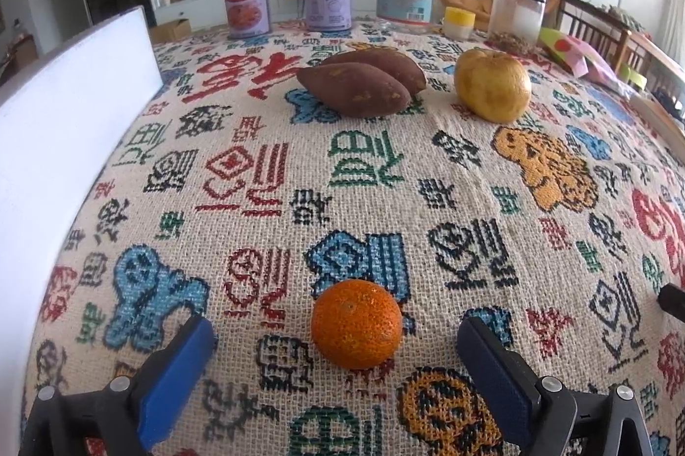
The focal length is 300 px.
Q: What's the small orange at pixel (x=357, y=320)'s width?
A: In reality, the small orange at pixel (x=357, y=320) is 0.030 m wide.
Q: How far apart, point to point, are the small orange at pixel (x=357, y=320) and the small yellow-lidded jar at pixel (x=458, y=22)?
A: As the crow flies, the small orange at pixel (x=357, y=320) to the small yellow-lidded jar at pixel (x=458, y=22) is 0.441 m.
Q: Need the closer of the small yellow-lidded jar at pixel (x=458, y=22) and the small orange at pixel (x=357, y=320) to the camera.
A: Measured from the camera, the closer of the small yellow-lidded jar at pixel (x=458, y=22) and the small orange at pixel (x=357, y=320) is the small orange.
